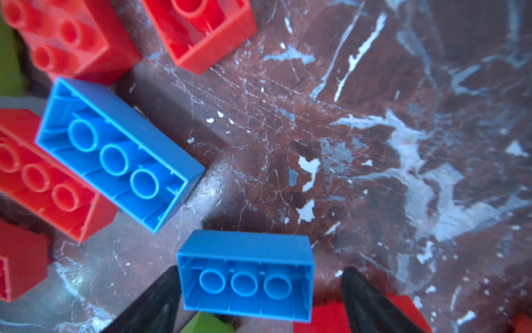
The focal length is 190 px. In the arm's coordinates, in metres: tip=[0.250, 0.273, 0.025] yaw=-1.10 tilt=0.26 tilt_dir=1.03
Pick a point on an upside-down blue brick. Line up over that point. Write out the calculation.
Upside-down blue brick: at (247, 300)
Going straight down, the gripper lands at: (256, 275)
Error right in the picture ~ -0.004 m
Error up in the picture ~ -0.012 m
Picture right, in the arm's axes = (cos(yaw), sin(yaw)) = (cos(-1.10), sin(-1.10)) = (0.454, -0.891)
Picture up, in the arm's axes = (-sin(yaw), cos(yaw)) = (0.891, 0.454)
Move = error right * picture right + error up * picture up = -0.004 * (0.454, -0.891) + (-0.012) * (0.891, 0.454) = (-0.013, -0.002) m
Target = tip + move = (0.250, 0.273) + (-0.013, -0.002) = (0.237, 0.271) m
Length of the move = sqrt((-0.013)**2 + (-0.002)**2) = 0.013 m
Lined up to begin with (within 0.02 m)? 0.013 < 0.02, so yes
